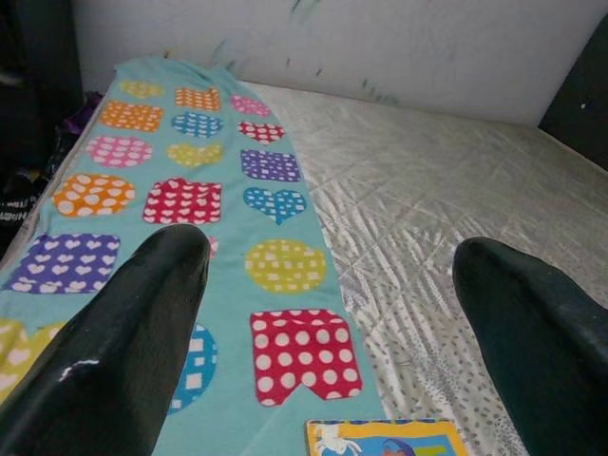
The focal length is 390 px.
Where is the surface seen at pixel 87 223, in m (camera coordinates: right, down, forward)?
(-0.322, -0.004, 0.559)

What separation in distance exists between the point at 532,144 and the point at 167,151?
4.214 ft

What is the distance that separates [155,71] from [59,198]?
62.2 centimetres

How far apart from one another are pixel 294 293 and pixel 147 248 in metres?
0.463

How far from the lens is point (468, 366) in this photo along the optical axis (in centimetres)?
50.2

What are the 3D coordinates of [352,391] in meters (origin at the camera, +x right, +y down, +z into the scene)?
(0.050, 0.187, 0.434)

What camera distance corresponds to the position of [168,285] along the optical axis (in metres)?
0.073

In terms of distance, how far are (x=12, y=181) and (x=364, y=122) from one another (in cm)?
98.0

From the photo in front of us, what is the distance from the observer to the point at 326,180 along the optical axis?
830 mm

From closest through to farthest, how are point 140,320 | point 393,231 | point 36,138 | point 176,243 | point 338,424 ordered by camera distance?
point 140,320 < point 176,243 < point 338,424 < point 393,231 < point 36,138

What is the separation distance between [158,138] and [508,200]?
0.836m

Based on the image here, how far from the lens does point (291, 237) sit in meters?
0.635

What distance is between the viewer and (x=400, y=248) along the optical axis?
687 millimetres

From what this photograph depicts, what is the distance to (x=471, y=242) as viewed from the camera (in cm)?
9.4

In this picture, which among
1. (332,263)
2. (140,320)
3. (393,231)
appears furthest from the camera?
(393,231)

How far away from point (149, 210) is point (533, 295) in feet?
2.029

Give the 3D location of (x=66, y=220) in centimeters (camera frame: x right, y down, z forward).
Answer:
(-35.1, -0.8, 55.3)

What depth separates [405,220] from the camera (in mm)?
766

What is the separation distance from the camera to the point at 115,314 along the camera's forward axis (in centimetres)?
6.1

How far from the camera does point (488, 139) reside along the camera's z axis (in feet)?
4.411

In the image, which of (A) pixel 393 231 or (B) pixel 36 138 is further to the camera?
(B) pixel 36 138

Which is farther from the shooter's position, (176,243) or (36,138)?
(36,138)

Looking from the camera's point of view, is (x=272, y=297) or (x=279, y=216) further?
(x=279, y=216)
